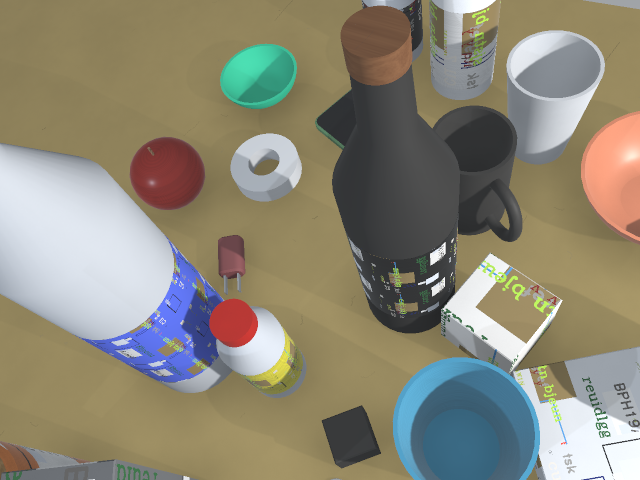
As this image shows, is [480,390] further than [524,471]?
Yes

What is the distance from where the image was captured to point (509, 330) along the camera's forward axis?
1.385 ft

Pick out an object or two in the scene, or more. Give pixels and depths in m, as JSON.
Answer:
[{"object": "box", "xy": [498, 314], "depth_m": 0.429}, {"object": "bottle", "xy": [395, 180], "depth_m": 0.312}]

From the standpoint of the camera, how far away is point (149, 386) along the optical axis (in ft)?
1.71

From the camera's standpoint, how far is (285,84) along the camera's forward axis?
25.27 inches

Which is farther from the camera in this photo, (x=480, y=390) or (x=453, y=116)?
(x=453, y=116)

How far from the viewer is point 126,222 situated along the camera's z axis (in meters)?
0.33

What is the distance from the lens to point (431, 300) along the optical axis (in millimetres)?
440

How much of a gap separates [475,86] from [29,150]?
0.42m

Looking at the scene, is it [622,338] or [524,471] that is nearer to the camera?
[524,471]

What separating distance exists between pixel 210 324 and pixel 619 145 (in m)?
0.38

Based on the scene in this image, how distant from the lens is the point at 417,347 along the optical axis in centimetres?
49.2

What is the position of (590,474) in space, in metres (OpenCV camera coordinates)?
(0.184, 0.160, 0.402)

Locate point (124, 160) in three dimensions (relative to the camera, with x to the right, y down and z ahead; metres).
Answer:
(-0.213, -0.087, 0.643)

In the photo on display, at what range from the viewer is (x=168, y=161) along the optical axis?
1.800ft

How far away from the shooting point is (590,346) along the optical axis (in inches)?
18.38

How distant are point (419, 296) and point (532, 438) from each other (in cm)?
11.8

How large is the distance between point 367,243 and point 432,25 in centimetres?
27.5
